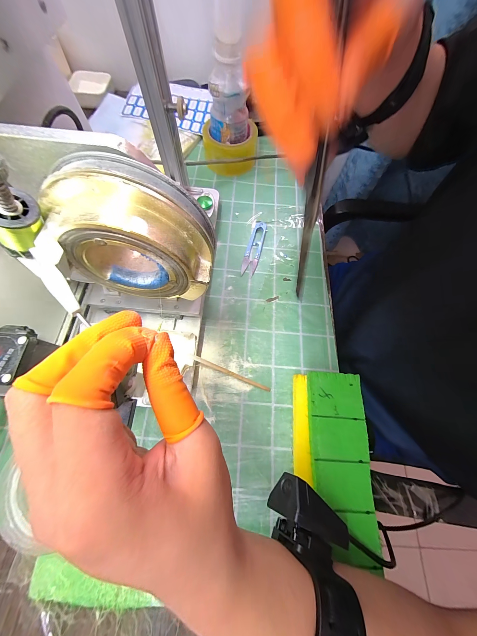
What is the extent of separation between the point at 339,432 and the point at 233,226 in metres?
0.336

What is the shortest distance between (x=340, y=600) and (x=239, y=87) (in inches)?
21.42

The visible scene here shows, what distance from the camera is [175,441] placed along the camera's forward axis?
4.30 inches

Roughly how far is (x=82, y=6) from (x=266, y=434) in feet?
2.728

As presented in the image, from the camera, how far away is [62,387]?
8.3 cm

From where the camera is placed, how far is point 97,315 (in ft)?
0.952

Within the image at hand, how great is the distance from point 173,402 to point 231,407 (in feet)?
0.573

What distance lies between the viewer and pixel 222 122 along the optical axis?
353mm

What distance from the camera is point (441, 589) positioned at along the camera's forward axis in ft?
1.195

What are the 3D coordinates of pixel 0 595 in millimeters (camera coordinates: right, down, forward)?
(-231, 269, 212)

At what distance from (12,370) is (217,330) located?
20.4 cm

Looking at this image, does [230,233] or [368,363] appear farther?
[230,233]

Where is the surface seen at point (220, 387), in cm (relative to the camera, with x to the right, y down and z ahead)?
(-2.3, 9.0, 28.1)

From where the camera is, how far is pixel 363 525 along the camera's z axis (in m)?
0.217

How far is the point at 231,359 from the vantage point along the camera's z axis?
0.296 m

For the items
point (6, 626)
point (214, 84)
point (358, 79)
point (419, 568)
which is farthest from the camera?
point (419, 568)

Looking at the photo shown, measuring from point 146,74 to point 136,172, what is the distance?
187mm

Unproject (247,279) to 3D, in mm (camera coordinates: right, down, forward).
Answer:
(14, -59, 339)

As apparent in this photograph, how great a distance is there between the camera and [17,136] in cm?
12.6

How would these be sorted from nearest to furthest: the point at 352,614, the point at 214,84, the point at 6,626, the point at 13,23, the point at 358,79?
1. the point at 358,79
2. the point at 352,614
3. the point at 13,23
4. the point at 6,626
5. the point at 214,84

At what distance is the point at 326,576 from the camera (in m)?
0.143

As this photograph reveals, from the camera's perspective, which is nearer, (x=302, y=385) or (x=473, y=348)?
(x=473, y=348)

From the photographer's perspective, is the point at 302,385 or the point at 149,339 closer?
the point at 149,339
